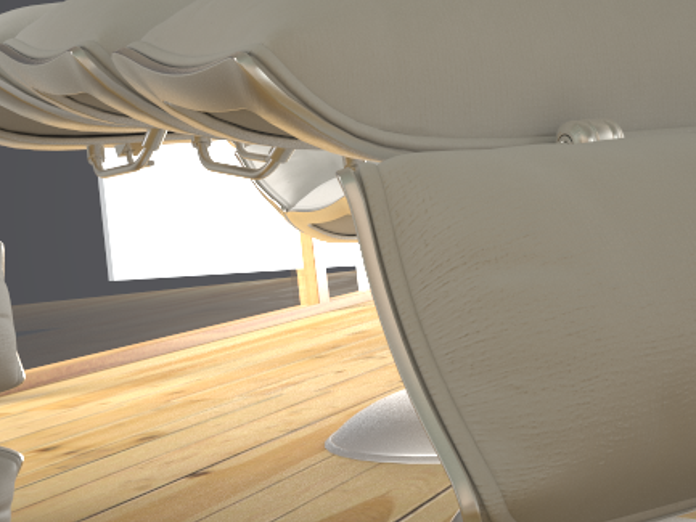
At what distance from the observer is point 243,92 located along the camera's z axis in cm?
52

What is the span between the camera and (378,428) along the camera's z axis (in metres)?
1.74

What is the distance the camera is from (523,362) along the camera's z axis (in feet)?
1.38

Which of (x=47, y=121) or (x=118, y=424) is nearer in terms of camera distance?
(x=47, y=121)

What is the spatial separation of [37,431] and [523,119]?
1910 mm

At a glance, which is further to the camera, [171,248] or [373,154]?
[171,248]

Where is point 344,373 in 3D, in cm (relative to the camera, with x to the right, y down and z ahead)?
(-1, 21, 267)

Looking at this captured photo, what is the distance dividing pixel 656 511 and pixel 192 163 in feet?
11.4

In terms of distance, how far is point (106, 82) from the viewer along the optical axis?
0.64 metres

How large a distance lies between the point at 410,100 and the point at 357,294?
4.26 metres

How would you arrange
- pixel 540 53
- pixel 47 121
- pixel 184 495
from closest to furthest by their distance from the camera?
pixel 540 53 → pixel 47 121 → pixel 184 495

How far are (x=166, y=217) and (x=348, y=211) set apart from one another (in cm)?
213

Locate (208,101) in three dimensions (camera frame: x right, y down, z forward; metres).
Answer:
(-0.05, -0.06, 0.55)

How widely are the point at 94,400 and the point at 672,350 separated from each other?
2.37 meters

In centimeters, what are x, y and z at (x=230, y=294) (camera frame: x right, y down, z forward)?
(-33, 9, 403)

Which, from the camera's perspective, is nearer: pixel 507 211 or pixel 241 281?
pixel 507 211

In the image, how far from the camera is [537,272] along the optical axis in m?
0.43

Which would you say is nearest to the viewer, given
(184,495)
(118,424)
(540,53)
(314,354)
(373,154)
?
(373,154)

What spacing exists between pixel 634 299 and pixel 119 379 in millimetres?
2718

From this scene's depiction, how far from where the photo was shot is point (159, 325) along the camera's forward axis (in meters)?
3.67

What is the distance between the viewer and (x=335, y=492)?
4.99ft

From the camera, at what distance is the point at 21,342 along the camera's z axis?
10.3 ft

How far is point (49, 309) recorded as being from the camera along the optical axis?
3.25 metres
